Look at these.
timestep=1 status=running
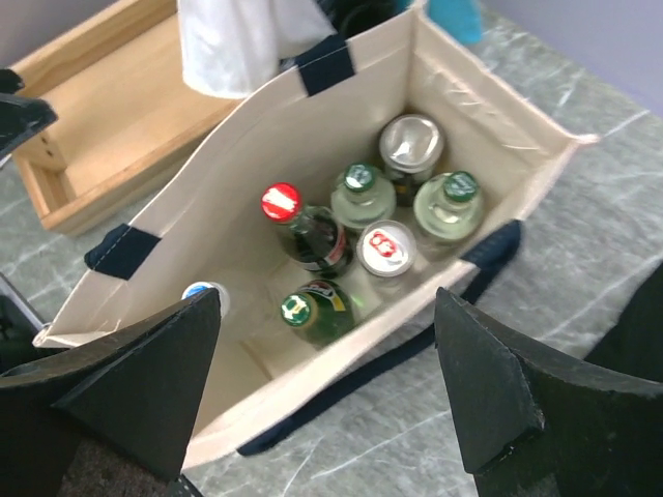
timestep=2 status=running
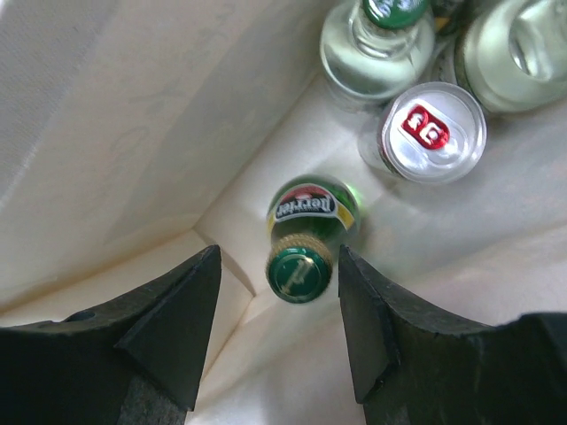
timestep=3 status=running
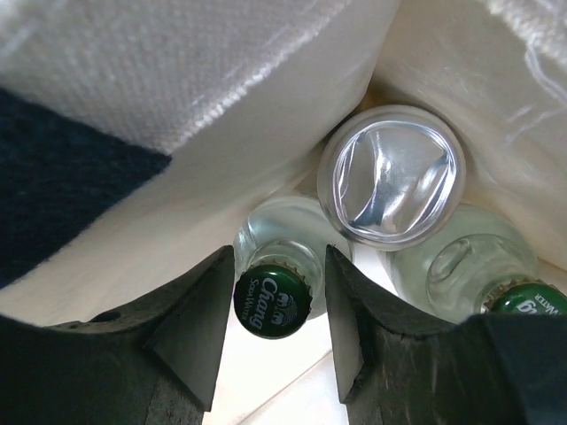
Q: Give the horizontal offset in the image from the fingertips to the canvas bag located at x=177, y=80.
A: Just about 0.7 cm to the left.
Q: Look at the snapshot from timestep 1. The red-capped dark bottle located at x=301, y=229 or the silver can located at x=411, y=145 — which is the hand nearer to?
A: Nearer: the red-capped dark bottle
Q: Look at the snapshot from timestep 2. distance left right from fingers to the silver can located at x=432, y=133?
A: 7.8 cm to the right or so.
